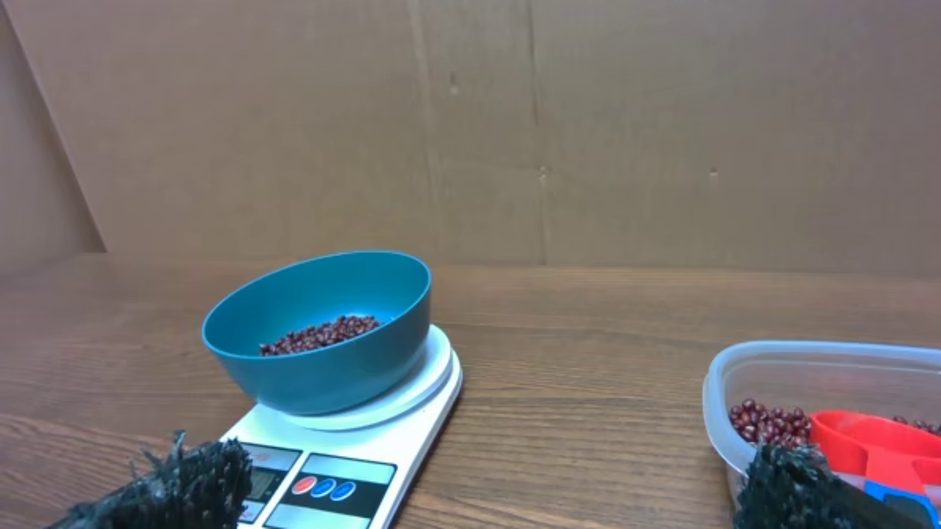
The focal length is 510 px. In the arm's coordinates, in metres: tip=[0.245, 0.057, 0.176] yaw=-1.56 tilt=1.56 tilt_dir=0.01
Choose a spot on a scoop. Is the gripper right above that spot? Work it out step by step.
Scoop: pixel (878, 449)
Where the gripper would land: below the picture
Gap right in the picture ≈ 0.169 m
Gap up in the picture ≈ 0.115 m
Picture right, in the arm's axes = (cos(yaw), sin(yaw)) = (cos(-1.56), sin(-1.56)) = (0.011, -1.000)
Picture up, in the arm's axes = (-sin(yaw), cos(yaw)) = (1.000, 0.011)
Move = gap right × picture right + gap up × picture up = 0.169 × (0.011, -1.000) + 0.115 × (1.000, 0.011) = (0.117, -0.168) m
Target = tip + move = (0.245, 0.057) + (0.117, -0.168) = (0.362, -0.111) m
Length of the move = √(0.117² + (-0.168)²) = 0.205 m
Lined up (within 0.02 m)? 0.205 ≥ 0.02, so no
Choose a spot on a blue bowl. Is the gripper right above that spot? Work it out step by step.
Blue bowl: pixel (367, 283)
Where the gripper would land: below the picture
Gap right in the picture ≈ -0.136 m
Gap up in the picture ≈ 0.352 m
Picture right, in the arm's axes = (cos(yaw), sin(yaw)) = (cos(-1.56), sin(-1.56)) = (0.011, -1.000)
Picture up, in the arm's axes = (-sin(yaw), cos(yaw)) = (1.000, 0.011)
Move = gap right × picture right + gap up × picture up = -0.136 × (0.011, -1.000) + 0.352 × (1.000, 0.011) = (0.351, 0.140) m
Target = tip + move = (0.245, 0.057) + (0.351, 0.140) = (0.596, 0.197) m
Length of the move = √(0.351² + 0.140²) = 0.378 m
Lined up (within 0.02 m)? 0.378 ≥ 0.02, so no
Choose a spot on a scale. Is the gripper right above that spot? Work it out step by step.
Scale: pixel (338, 460)
Where the gripper would land: below the picture
Gap right in the picture ≈ -0.125 m
Gap up in the picture ≈ 0.184 m
Picture right, in the arm's axes = (cos(yaw), sin(yaw)) = (cos(-1.56), sin(-1.56)) = (0.011, -1.000)
Picture up, in the arm's axes = (-sin(yaw), cos(yaw)) = (1.000, 0.011)
Move = gap right × picture right + gap up × picture up = -0.125 × (0.011, -1.000) + 0.184 × (1.000, 0.011) = (0.183, 0.127) m
Target = tip + move = (0.245, 0.057) + (0.183, 0.127) = (0.428, 0.184) m
Length of the move = √(0.183² + 0.127²) = 0.223 m
Lined up (within 0.02 m)? 0.223 ≥ 0.02, so no
